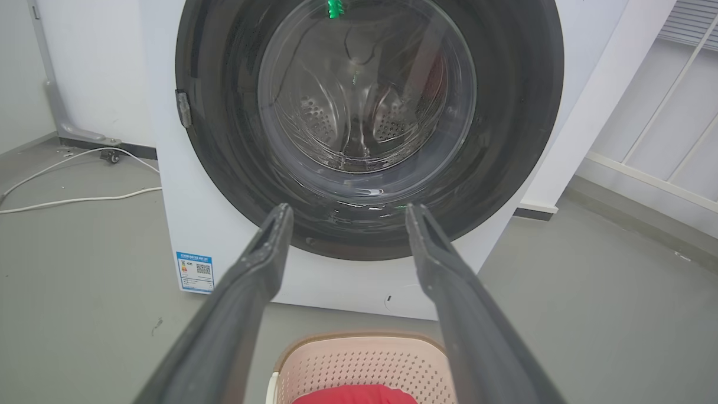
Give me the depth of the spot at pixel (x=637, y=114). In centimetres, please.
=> 138.0 centimetres
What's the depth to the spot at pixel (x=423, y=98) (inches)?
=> 17.4 inches
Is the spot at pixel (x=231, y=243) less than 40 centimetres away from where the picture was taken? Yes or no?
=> No
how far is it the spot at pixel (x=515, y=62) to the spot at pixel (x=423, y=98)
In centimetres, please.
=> 13.1 centimetres
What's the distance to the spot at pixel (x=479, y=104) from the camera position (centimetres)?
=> 39.1 centimetres
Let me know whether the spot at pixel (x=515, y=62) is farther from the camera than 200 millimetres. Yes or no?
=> Yes
